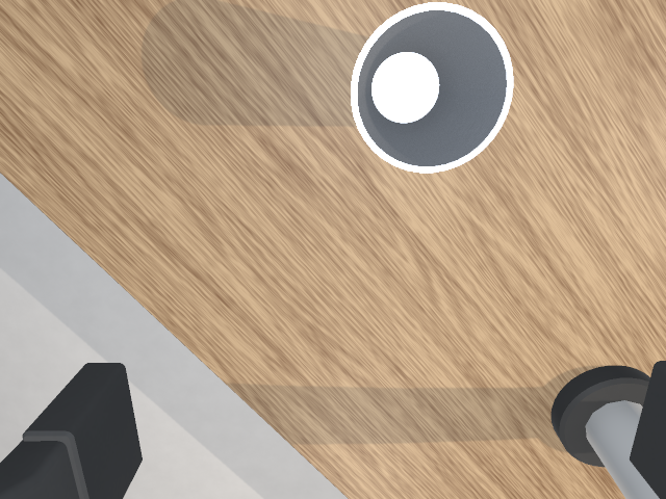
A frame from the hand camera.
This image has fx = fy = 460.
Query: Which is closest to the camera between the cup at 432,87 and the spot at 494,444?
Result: The cup at 432,87
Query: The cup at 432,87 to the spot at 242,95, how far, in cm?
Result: Approx. 12.7 cm
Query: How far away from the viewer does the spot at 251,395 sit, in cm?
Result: Approx. 40.0 cm
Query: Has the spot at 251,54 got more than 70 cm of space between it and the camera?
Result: No
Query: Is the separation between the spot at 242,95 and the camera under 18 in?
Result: Yes
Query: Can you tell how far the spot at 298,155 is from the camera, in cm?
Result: Approx. 32.8 cm
